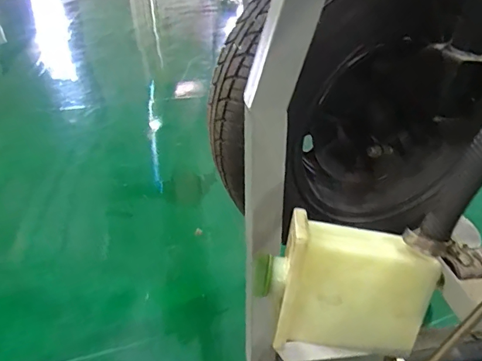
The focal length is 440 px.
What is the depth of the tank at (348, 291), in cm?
41.0
